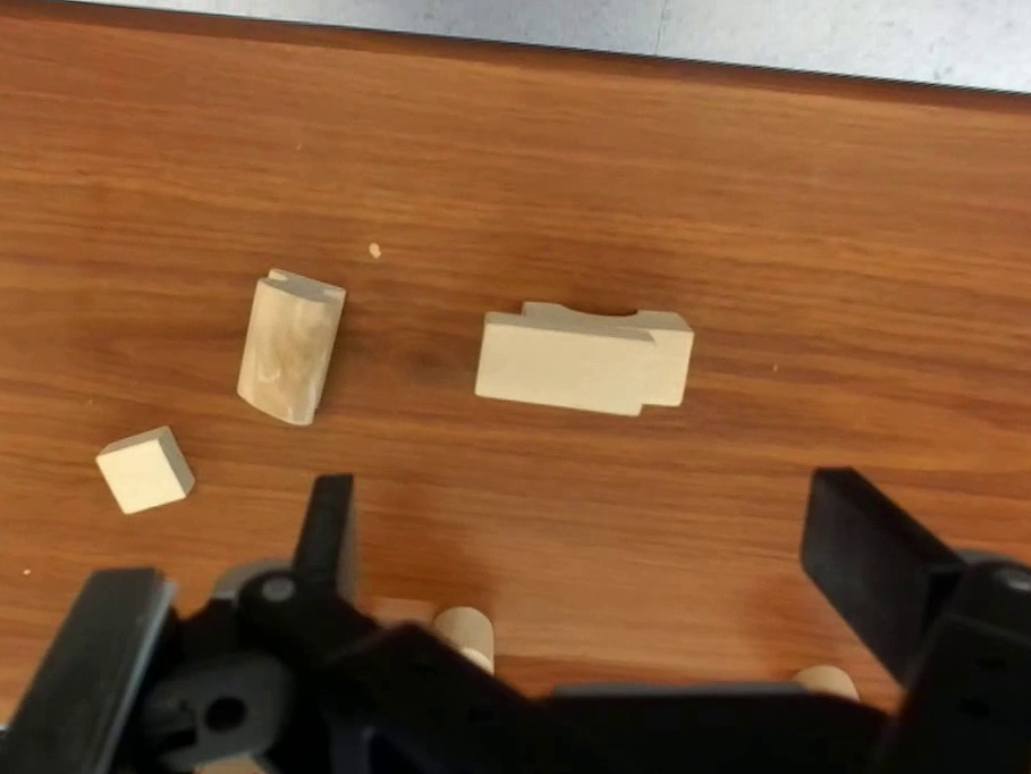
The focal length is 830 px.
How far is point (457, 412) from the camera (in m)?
0.357
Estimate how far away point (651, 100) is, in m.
0.303
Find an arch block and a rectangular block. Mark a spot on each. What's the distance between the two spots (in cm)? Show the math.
Arch block: at (670, 366), depth ≈ 30.6 cm
Rectangular block: at (564, 363), depth ≈ 29.7 cm
Gap in the image plane ≈ 4.0 cm
Depth gap = 30.6 - 29.7 = 0.9 cm
Distance = √(gap in the image plane² + depth gap²) = √(4.0² + 0.9²) = 4.1 cm
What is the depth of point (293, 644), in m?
0.102
